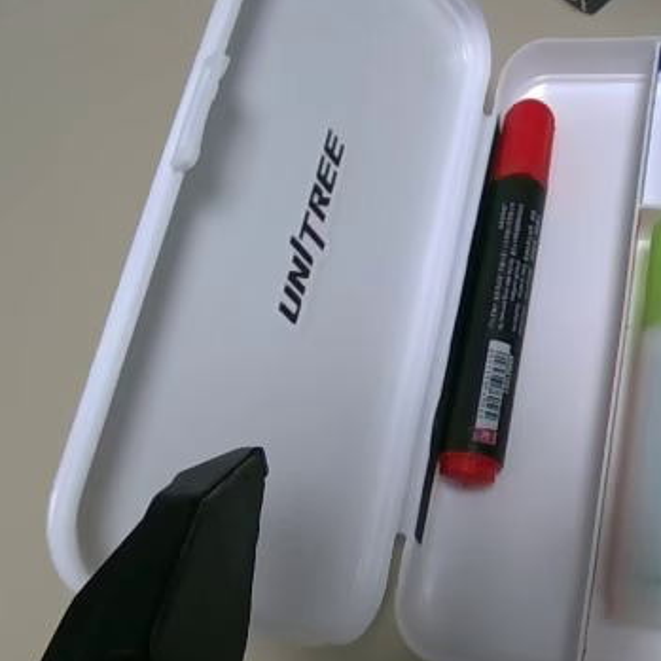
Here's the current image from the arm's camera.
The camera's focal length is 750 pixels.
<question>Does the red marker at <497, 296> have a width larger than 2 inches? Answer yes or no.</question>
<answer>No</answer>
<question>Which of the lid at <262, 410> and the red marker at <497, 296> is at the front, depth-wise? Tell me briefly.</question>
<answer>The nearer one is the lid.</answer>
